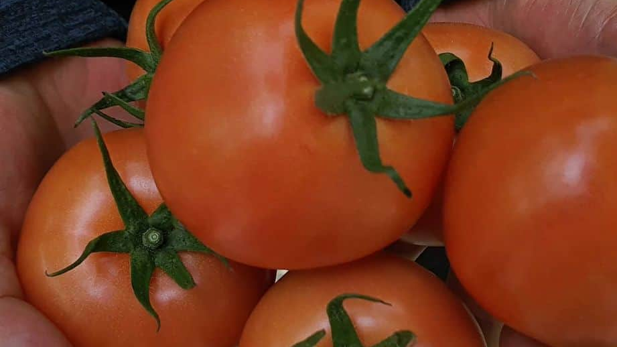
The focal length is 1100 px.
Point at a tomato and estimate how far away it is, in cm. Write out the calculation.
Pixel: (281, 131)
Endpoints: (189, 16), (387, 244)
Apparent size = sqrt((387 - 189)^2 + (244 - 16)^2) = 302 px
Actual size: about 8.0 cm
Depth = focal length * actual size / apparent size = 1100 * 8.0 / 302 = 29.1 cm
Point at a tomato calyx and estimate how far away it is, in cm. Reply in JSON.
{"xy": [377, 62], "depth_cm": 28.4}
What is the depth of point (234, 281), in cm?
34.8
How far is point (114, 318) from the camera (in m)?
0.345
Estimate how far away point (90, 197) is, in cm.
34.7
